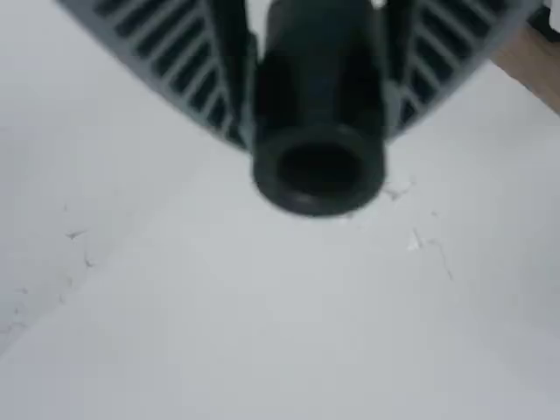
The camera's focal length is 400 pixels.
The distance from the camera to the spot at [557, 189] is 241 millimeters.
